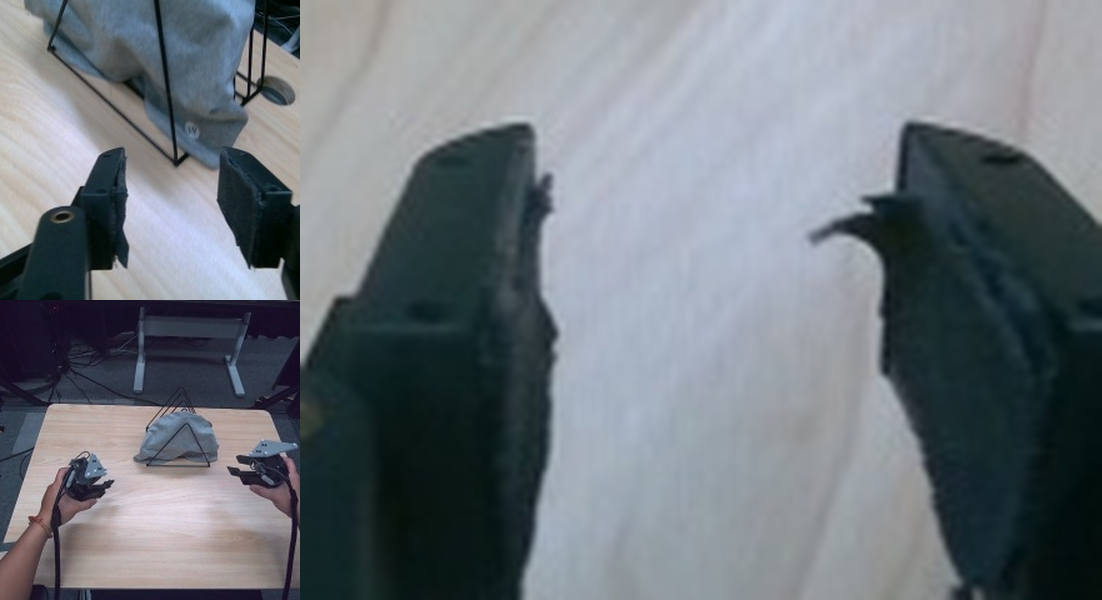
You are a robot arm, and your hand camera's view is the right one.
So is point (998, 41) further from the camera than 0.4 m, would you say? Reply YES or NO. NO
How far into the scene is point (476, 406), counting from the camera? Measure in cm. 8.0 cm
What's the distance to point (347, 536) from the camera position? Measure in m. 0.066 m
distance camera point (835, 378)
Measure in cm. 17.4 cm
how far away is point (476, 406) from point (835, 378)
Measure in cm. 10.0 cm
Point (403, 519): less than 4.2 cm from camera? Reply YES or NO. NO
